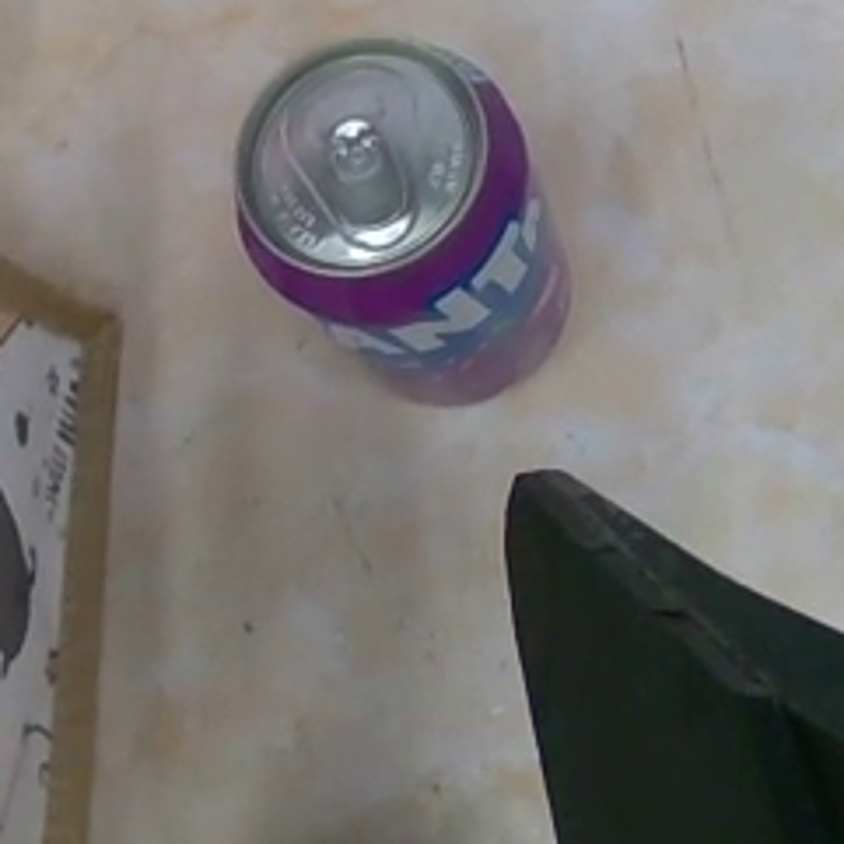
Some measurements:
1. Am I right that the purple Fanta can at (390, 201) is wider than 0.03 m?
Yes.
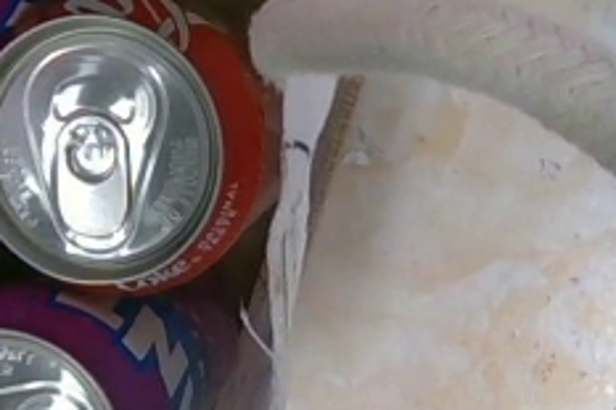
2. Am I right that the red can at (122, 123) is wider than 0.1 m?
No.
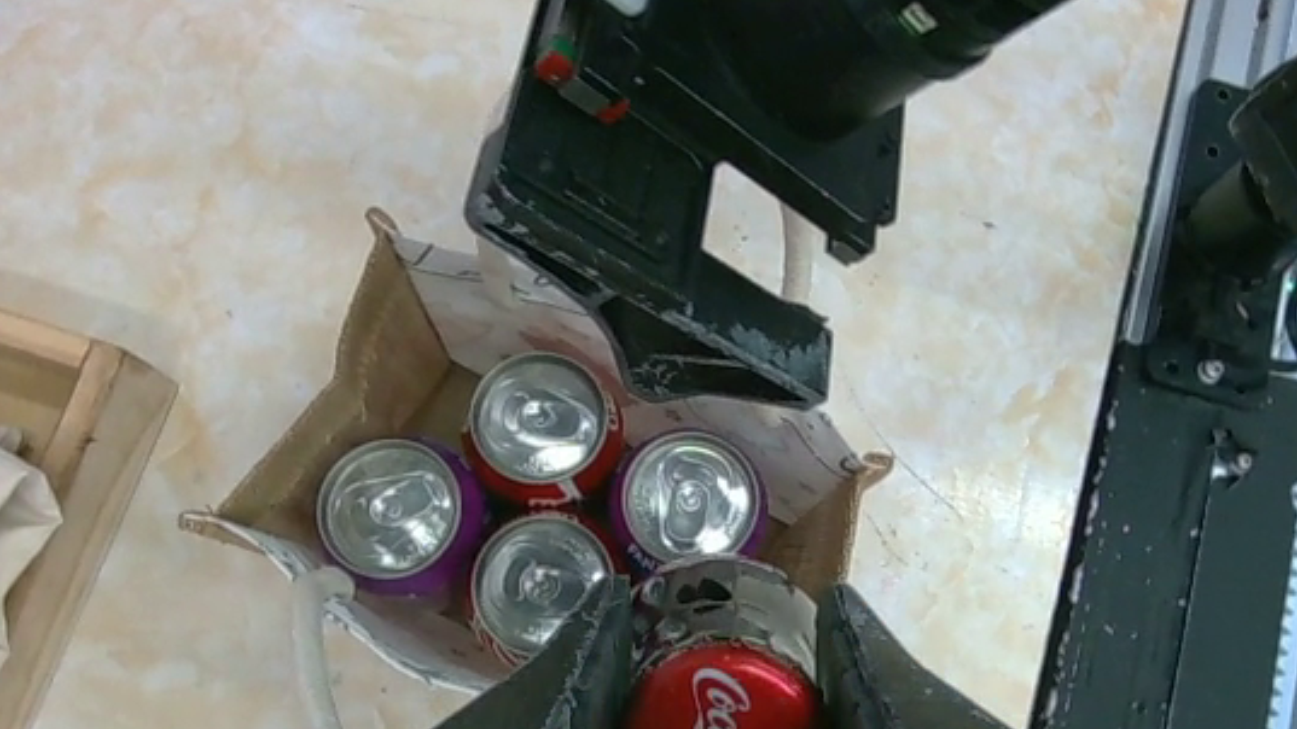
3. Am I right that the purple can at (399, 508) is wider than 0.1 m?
No.
